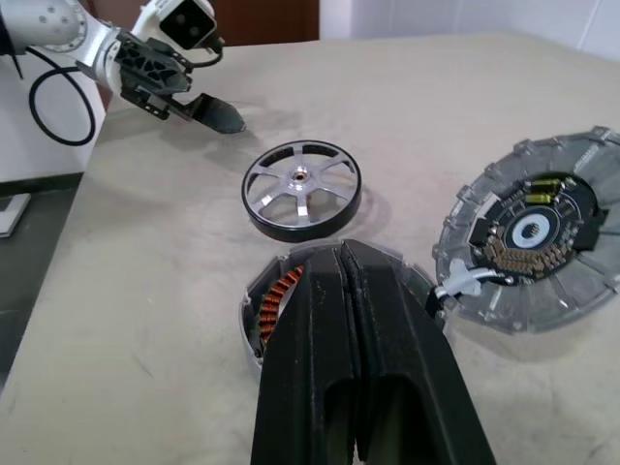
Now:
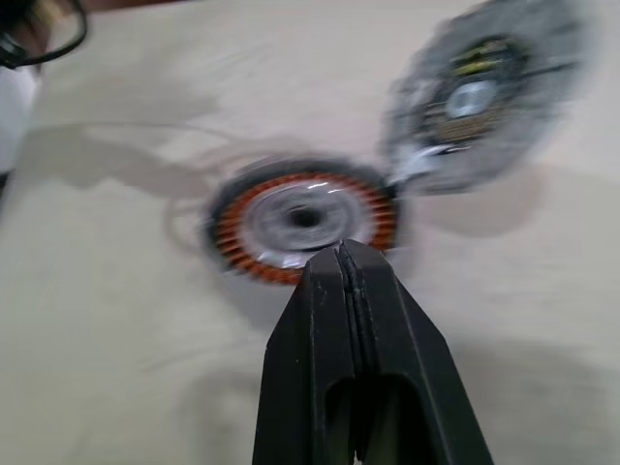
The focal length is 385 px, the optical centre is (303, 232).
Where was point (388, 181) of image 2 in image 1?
[438, 292]
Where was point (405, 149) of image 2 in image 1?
[460, 263]
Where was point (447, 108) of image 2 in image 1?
[509, 233]
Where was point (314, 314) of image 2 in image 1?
on the gripper
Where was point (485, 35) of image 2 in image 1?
[563, 170]
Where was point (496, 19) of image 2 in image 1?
[577, 159]
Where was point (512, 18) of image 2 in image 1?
[595, 164]
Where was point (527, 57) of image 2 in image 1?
[605, 212]
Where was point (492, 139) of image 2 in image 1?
[554, 288]
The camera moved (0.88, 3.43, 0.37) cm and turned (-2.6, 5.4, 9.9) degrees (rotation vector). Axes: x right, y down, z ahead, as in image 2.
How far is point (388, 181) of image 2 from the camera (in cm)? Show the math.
Match in image 1: (438, 292)
Lens distortion: small
Without the rotation = (438, 292) rotated by (2.6, -5.4, -9.9) degrees = (405, 253)
Disparity in y = 253 - 181 = 72 px
Pixels from centre = 253 - 232 = 21 px
Depth = (focal length * move down - pixels from centre * move ahead) / disparity = (385 * 3.43 - 21 * 0.37) / 72 = (1320.55 - 7.77) / 72 = 1312.78 / 72 = 18.2 cm
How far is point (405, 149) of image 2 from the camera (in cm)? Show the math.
Match in image 1: (460, 263)
Lens distortion: small
Without the rotation = (460, 263) rotated by (2.6, -5.4, -9.9) degrees = (421, 221)
Disparity in y = 221 - 149 = 72 px
Pixels from centre = 221 - 232 = -11 px
Depth = (focal length * move down - pixels from centre * move ahead) / disparity = (385 * 3.43 - (-11) * 0.37) / 72 = (1320.55 - (-4.07)) / 72 = 1324.62 / 72 = 18.4 cm
